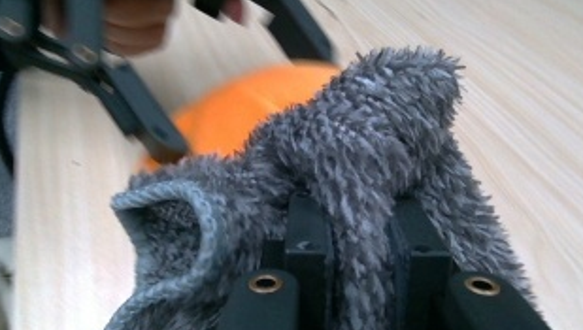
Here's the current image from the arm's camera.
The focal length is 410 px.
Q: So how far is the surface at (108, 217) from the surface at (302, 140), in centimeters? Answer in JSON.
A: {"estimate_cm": 16.7}
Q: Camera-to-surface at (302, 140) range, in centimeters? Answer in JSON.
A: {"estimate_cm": 8.8}
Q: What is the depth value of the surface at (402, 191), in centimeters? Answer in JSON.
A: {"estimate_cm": 8.9}
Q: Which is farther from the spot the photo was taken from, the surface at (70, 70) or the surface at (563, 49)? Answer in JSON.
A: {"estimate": "surface at (563, 49)"}
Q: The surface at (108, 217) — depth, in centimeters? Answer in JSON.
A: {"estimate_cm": 21.9}
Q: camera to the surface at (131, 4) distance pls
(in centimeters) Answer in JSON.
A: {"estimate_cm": 20.0}
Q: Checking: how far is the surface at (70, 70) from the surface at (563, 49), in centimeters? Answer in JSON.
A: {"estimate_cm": 38.2}
